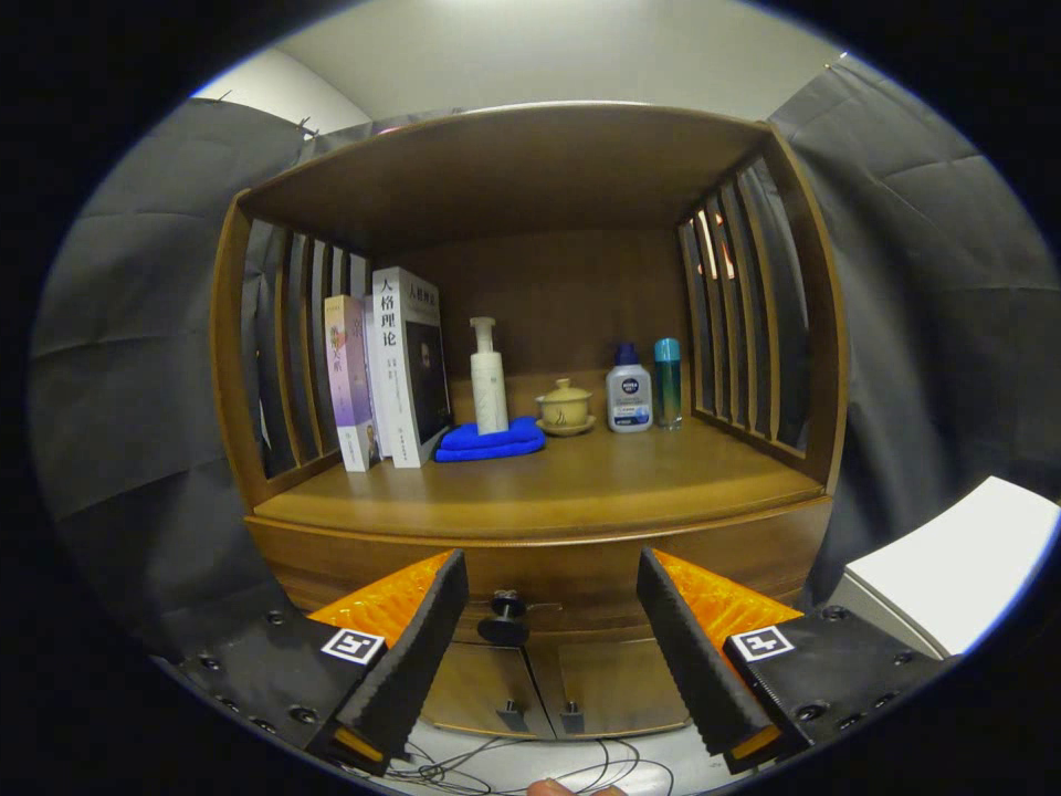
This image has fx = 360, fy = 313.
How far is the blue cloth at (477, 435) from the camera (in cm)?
44.9
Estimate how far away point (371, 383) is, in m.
0.421
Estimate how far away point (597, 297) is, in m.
0.573
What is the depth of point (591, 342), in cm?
58.4
